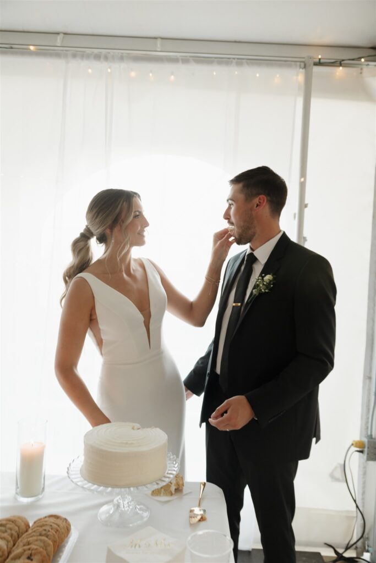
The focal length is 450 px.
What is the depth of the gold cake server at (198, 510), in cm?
135.6
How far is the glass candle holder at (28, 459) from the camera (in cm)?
143.5
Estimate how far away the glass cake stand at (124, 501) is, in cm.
132.9
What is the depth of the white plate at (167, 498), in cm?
147.0
